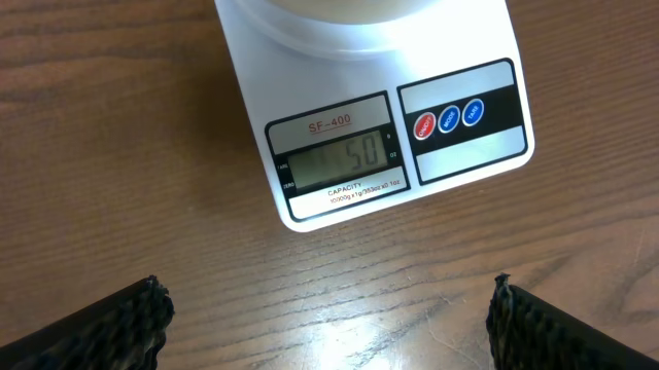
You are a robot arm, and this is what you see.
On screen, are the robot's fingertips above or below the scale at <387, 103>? In the frame, the robot's fingertips are below the scale at <387, 103>.
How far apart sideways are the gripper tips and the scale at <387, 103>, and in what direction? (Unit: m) That's 0.030 m to the right.
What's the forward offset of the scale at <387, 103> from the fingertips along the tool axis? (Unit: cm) Roughly 10.7 cm.
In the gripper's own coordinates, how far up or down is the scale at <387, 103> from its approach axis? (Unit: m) It's 0.034 m up in the gripper's frame.
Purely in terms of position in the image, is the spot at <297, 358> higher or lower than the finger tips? The spot at <297, 358> is lower in the image.
